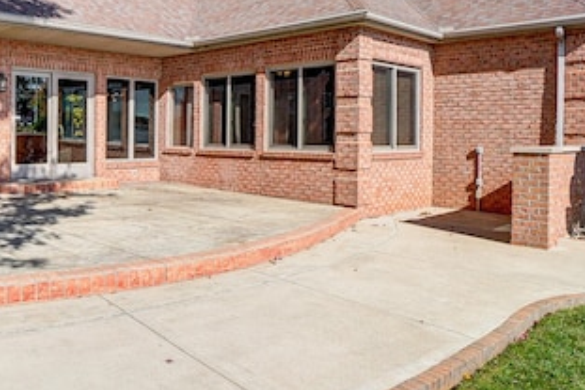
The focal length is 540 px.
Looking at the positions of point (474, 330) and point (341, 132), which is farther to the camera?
point (341, 132)

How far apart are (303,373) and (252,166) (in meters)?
8.03

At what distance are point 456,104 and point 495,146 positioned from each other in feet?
3.61

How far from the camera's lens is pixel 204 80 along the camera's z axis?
12237 millimetres

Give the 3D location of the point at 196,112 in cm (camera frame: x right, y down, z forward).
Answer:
(-228, -196, 1245)

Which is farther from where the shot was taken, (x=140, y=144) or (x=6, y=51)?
(x=140, y=144)

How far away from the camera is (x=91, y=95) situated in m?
11.8

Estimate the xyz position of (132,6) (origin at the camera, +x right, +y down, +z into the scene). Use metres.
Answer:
(-3.62, -4.28, 11.54)

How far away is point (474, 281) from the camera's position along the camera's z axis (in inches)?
259

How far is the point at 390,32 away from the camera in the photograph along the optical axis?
1061cm

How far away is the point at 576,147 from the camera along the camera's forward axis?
9.67m

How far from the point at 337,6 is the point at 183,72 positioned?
427 cm

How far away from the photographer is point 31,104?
35.3 feet

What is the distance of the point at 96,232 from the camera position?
689cm

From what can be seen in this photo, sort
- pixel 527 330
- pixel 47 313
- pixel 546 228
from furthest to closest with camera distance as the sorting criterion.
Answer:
1. pixel 546 228
2. pixel 527 330
3. pixel 47 313

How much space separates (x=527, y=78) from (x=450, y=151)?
6.44ft

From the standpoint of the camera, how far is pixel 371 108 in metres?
10.3

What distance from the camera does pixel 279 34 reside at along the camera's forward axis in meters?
10.6

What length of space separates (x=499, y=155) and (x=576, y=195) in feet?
5.73

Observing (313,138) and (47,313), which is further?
(313,138)

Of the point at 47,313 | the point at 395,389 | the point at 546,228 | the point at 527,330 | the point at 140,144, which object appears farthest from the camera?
the point at 140,144

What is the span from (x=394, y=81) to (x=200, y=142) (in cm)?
443

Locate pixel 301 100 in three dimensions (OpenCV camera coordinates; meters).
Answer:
(0.12, -1.86, 10.73)
